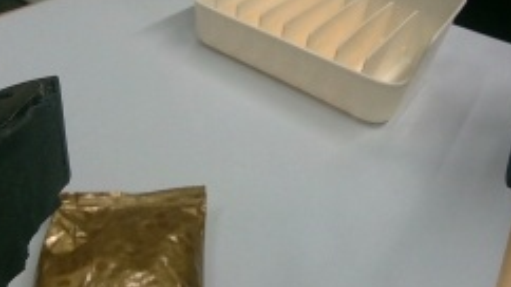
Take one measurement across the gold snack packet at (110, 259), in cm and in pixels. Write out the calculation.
Real size ≈ 8.4 cm
Edge pixels: (41, 259), (201, 259)
Size in pixels = 201 - 41 = 160 px
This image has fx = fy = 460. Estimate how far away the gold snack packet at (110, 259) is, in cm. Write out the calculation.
Distance from the camera = focal length * real size / size in pixels = 460 * 8.4 / 160 = 24.1 cm
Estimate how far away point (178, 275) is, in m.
0.240
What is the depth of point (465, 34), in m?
0.561
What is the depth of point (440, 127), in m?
0.406
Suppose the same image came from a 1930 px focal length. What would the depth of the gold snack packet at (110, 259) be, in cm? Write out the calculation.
Distance from the camera = focal length * real size / size in pixels = 1930 * 8.4 / 160 = 101.3 cm
